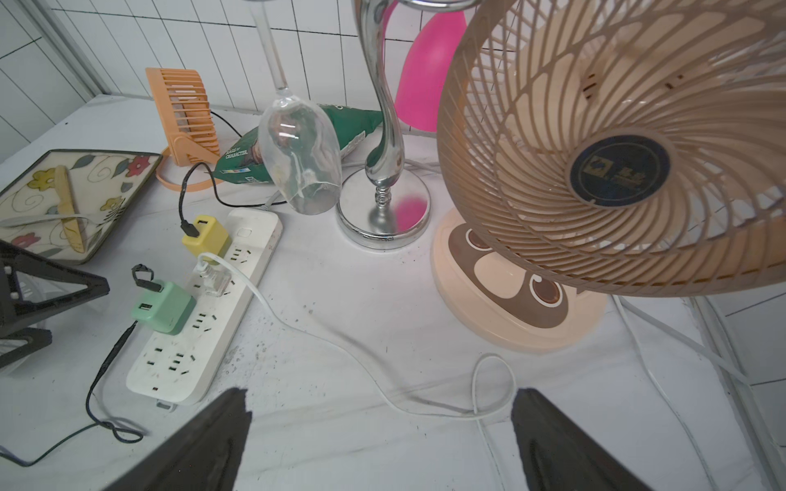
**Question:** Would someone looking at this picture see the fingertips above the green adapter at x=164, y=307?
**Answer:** no

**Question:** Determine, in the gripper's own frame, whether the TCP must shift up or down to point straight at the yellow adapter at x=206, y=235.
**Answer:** down

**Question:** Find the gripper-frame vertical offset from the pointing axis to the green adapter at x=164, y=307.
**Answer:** 87 millimetres down

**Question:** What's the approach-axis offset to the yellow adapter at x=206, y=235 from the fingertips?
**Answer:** approximately 225 millimetres

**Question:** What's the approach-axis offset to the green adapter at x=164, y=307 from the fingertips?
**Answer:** approximately 156 millimetres

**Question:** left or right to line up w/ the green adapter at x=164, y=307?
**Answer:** left

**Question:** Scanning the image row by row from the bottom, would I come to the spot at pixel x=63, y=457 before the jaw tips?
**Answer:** yes

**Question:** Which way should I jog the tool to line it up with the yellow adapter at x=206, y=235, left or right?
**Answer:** left

